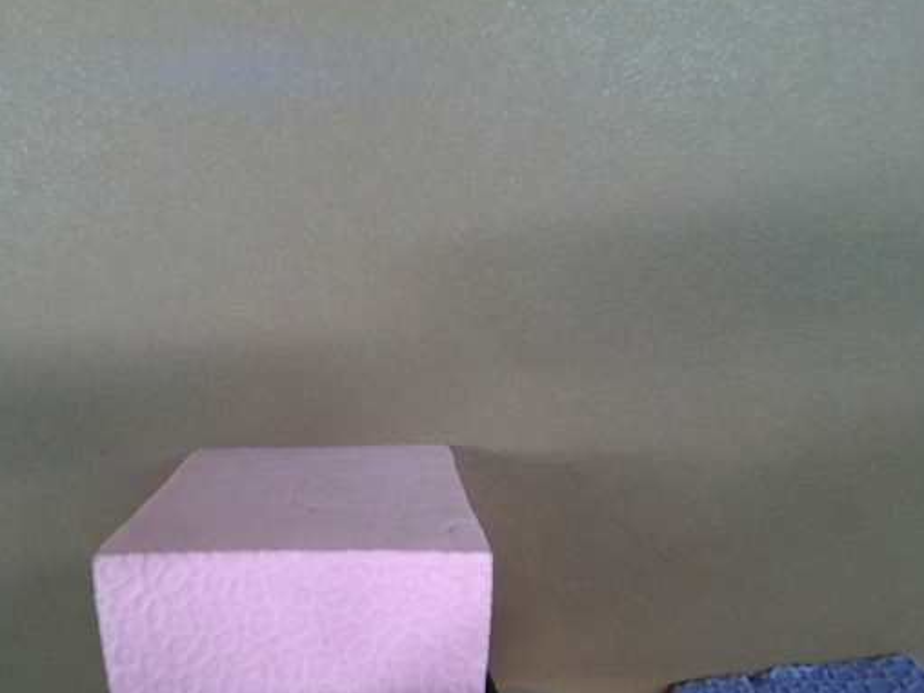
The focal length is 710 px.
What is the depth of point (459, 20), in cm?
14.3
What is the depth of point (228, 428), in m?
0.167
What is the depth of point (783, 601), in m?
0.172
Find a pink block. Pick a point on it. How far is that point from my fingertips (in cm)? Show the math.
Where the fingertips would meet: pixel (320, 646), depth ≈ 16.4 cm
Pink block: pixel (295, 595), depth ≈ 10.7 cm
Ahead = object depth - fingertip depth = 10.7 - 16.4 = -5.7 cm
Right of the fingertips ≈ 0.0 cm
Down from the fingertips ≈ -2.8 cm
Distance = √(ahead² + right² + down²) = √((-5.7)² + 0.0² + (-2.8)²) = 6.4 cm
